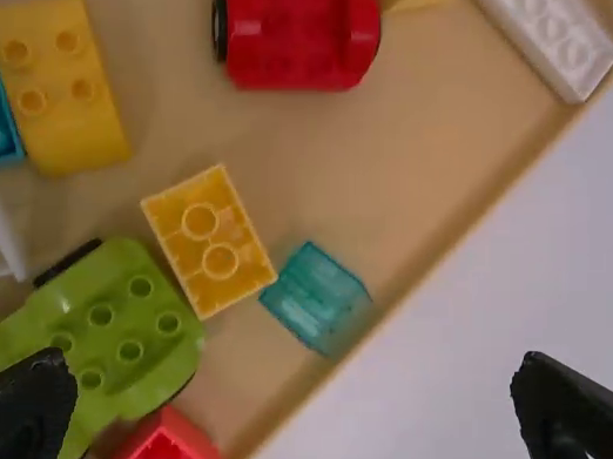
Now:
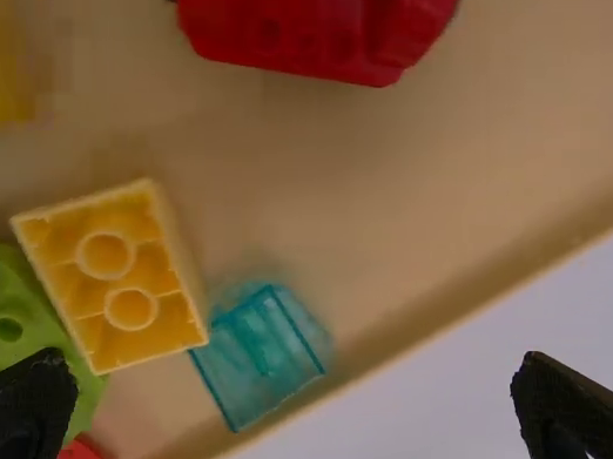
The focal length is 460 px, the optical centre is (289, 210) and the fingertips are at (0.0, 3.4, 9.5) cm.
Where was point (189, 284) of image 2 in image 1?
[258, 235]
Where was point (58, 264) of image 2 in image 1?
[170, 232]
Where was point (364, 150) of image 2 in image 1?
[350, 142]
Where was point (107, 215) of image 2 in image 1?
[199, 191]
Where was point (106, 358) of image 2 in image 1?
[208, 303]
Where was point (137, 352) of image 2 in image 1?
[229, 295]
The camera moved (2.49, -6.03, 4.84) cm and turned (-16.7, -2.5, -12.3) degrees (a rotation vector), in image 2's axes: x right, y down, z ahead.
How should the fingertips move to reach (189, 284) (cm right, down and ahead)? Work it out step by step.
Match in image 1: (258, 235)
Lens distortion: small
Without the rotation = (258, 235) rotated by (16.7, 2.5, 12.3) degrees = (287, 95)
Disparity in y = 95 - 284 = -189 px
Pixels from centre = 95 - 210 = -115 px
Depth = (focal length * move down - pixels from centre * move ahead) / disparity = (460 * (-6.03) - (-115) * 4.84) / (-189) = (-2773.8 - (-556.6)) / (-189) = -2217.2 / (-189) = 11.7 cm
Right of the camera = (x - centre x) * depth / focal length = (189 - 289) * 11.7 / 460 = -2.5 cm
Down from the camera = (y - centre y) * depth / focal length = (284 - 210) * 11.7 / 460 = 1.9 cm
Offset = (right, down, depth) - fingertips = (-2.5, 1.9, 11.7) - (0.0, 3.4, 9.5) = (-2.5, -1.5, 2.2) cm
If I closed now, would that point be between the fingertips? no
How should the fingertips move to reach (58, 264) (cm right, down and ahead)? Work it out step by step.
Match in image 1: (170, 232)
Lens distortion: small
Without the rotation = (170, 232) rotated by (16.7, 2.5, 12.3) degrees = (200, 72)
Disparity in y = 72 - 264 = -192 px
Pixels from centre = 72 - 210 = -138 px
Depth = (focal length * move down - pixels from centre * move ahead) / disparity = (460 * (-6.03) - (-138) * 4.84) / (-192) = (-2773.8 - (-667.92)) / (-192) = -2105.88 / (-192) = 11.0 cm
Right of the camera = (x - centre x) * depth / focal length = (58 - 289) * 11.0 / 460 = -5.5 cm
Down from the camera = (y - centre y) * depth / focal length = (264 - 210) * 11.0 / 460 = 1.3 cm
Offset = (right, down, depth) - fingertips = (-5.5, 1.3, 11.0) - (0.0, 3.4, 9.5) = (-5.5, -2.1, 1.5) cm
If I closed now, would that point be between the fingertips? no
